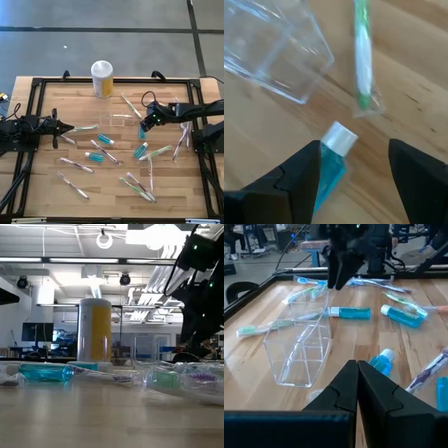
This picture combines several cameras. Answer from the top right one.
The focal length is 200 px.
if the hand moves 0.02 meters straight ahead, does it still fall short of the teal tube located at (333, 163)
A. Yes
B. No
A.
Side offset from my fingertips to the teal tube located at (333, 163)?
0.015 meters left
